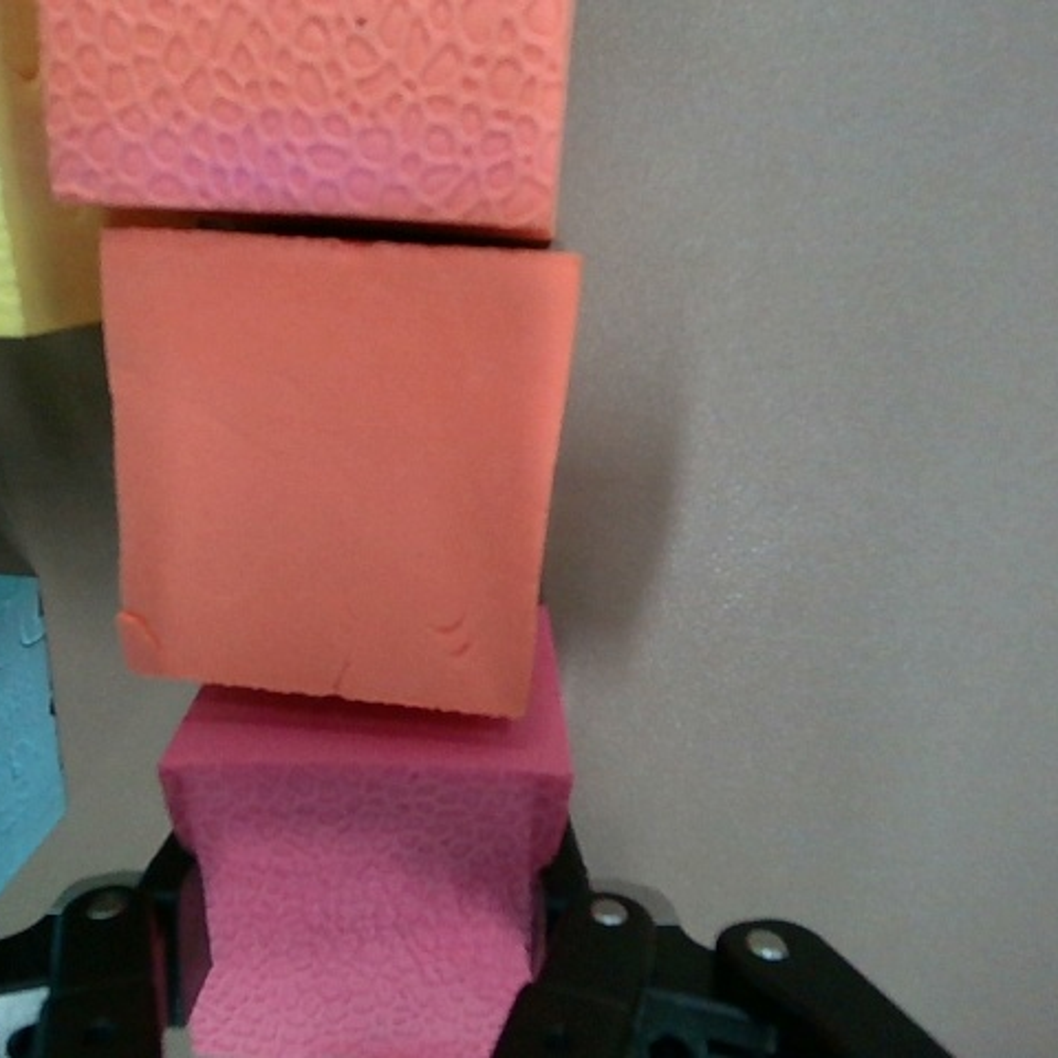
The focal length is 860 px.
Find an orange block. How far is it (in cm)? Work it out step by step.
Position in the image: (336, 408)
Edges: (315, 693), (342, 242)
Size in pixels = √((342 − 315)² + (693 − 242)²) = 452 px
Physical size ≈ 5.9 cm
Depth = focal length × physical size ÷ size in pixels = 860 × 5.9 ÷ 452 = 11.2 cm
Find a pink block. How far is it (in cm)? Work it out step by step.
Position in the image: (371, 843)
Edges: (204, 870), (562, 827)
Size in pixels = √((562 − 204)² + (870 − 827)²) = 361 px
Physical size ≈ 5.7 cm
Depth = focal length × physical size ÷ size in pixels = 860 × 5.7 ÷ 361 = 13.6 cm
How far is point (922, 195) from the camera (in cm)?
14.1
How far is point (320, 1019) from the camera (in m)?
0.14
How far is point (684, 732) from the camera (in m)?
0.18
